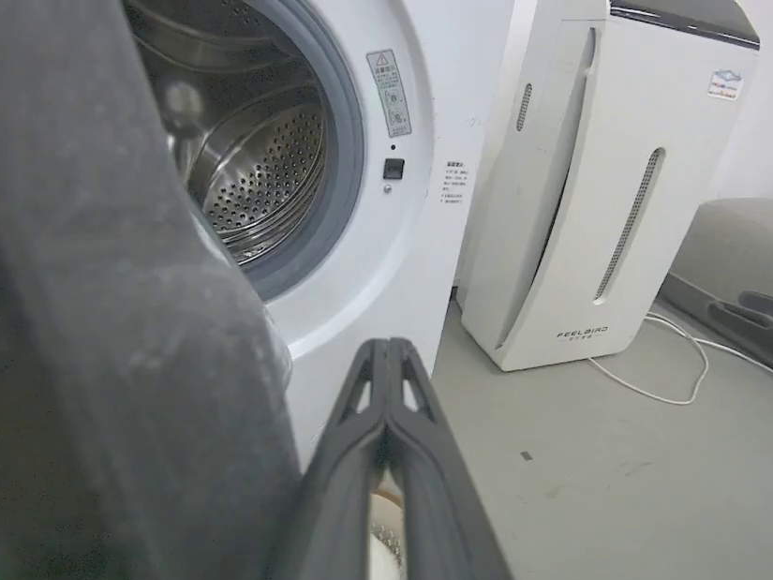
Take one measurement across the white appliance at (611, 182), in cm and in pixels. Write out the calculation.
True size: about 40.1 cm
Edges: (500, 147), (695, 209)
Apparent size = sqrt((695 - 500)^2 + (209 - 147)^2) = 205 px
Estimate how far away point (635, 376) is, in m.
1.072
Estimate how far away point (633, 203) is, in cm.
83.5
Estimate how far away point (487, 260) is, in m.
1.004
